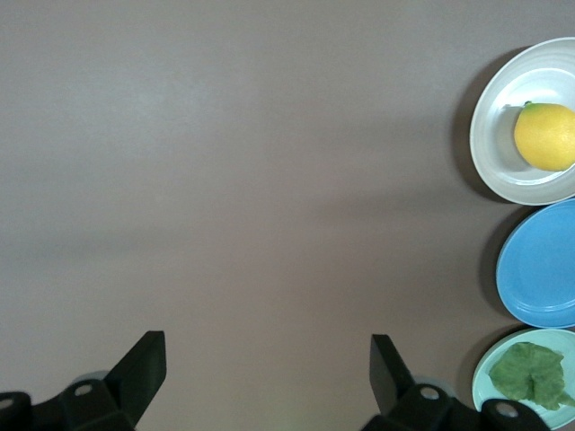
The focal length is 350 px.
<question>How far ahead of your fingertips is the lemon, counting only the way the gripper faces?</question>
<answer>About 242 mm</answer>
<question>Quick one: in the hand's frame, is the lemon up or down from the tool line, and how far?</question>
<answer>Up: 138 mm</answer>
